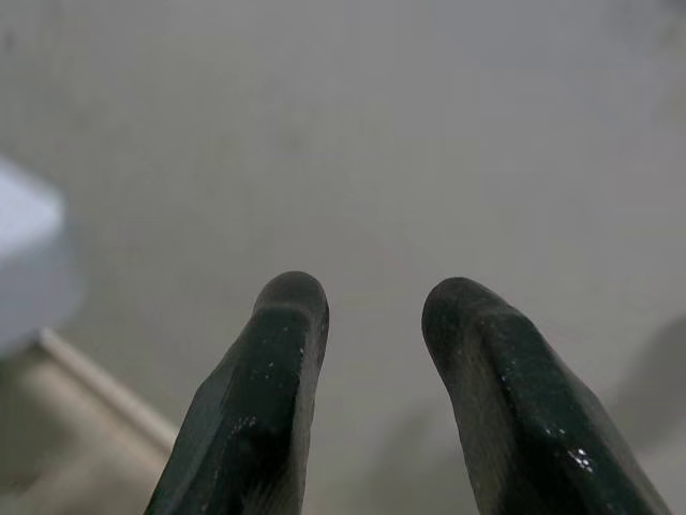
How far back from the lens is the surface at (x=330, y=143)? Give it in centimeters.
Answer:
33.9 centimeters or so.
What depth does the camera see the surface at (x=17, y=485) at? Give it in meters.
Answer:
It's 0.796 meters away.
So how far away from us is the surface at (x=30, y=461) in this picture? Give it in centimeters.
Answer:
It's 81.6 centimeters away.
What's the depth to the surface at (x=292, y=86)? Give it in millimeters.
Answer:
That's 334 millimeters.
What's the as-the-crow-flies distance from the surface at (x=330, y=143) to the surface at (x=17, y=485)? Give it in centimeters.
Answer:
About 89.8 centimeters, straight-line.
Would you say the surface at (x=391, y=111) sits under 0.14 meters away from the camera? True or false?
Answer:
false
